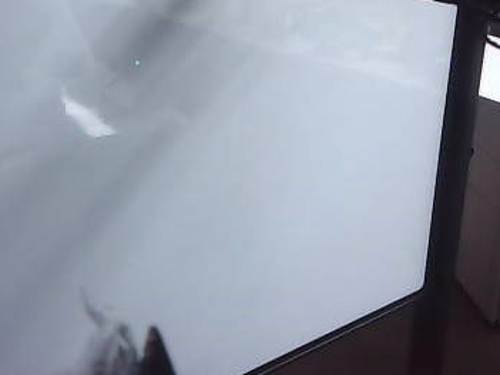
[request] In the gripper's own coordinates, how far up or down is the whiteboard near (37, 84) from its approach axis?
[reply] 13.3 cm down
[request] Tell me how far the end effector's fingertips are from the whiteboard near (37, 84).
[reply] 37.0 cm
